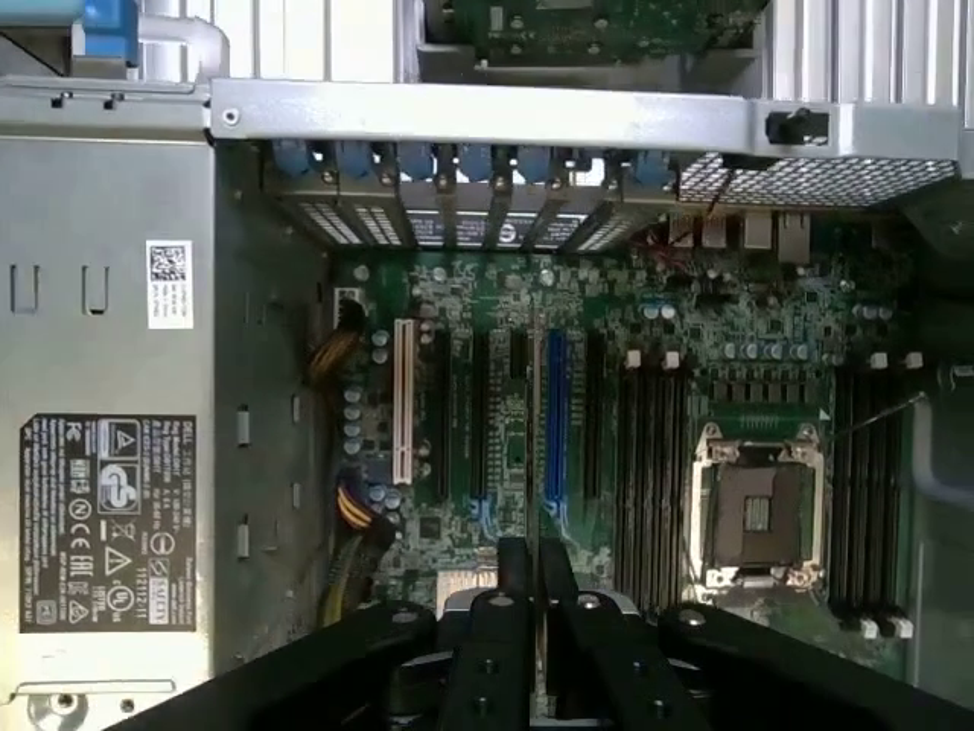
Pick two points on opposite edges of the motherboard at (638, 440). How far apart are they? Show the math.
True size ≈ 27.6 cm
Endpoints: (338, 434), (831, 445)
Size in the image = √((831 − 338)² + (445 − 434)²) = 493 px
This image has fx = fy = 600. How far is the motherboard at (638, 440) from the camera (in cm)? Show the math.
Distance = focal length × true size ÷ size in the image = 600 × 27.6 ÷ 493 = 33.6 cm
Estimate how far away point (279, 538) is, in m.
0.244
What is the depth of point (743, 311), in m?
0.334
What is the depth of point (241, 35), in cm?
33.1
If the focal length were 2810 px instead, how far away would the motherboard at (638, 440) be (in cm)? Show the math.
Distance = focal length × true size ÷ size in the image = 2810 × 27.6 ÷ 493 = 157.3 cm
